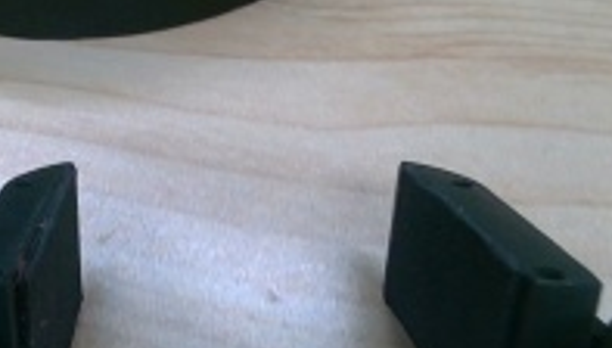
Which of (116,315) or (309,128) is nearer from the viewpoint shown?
(116,315)

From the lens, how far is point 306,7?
0.474ft

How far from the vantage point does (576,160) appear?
0.439 feet

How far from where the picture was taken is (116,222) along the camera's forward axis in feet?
0.369

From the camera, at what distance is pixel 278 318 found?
0.109 meters

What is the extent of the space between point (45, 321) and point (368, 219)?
0.064m

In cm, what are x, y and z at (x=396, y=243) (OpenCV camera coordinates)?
(1.2, 1.0, 9.9)

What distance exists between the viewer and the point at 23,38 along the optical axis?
12.9cm

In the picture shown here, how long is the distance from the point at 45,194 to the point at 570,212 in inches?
3.57

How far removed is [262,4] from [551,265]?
90 mm

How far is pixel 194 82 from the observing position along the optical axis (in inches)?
5.12

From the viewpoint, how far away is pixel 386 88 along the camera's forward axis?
0.136 m

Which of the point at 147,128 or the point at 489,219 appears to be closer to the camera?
the point at 489,219

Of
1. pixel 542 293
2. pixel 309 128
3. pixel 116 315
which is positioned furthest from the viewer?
pixel 309 128

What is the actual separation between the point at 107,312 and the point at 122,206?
19 mm

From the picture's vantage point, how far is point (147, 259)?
0.110 m

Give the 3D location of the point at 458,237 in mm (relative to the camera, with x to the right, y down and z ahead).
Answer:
(17, 7, 82)

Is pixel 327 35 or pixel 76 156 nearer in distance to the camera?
pixel 76 156

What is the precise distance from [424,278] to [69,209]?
0.047 metres

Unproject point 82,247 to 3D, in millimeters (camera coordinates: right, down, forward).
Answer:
(-38, 12, 109)

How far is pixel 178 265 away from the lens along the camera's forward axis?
0.110m

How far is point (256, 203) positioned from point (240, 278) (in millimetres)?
14

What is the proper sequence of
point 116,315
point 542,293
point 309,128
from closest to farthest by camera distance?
point 542,293 < point 116,315 < point 309,128
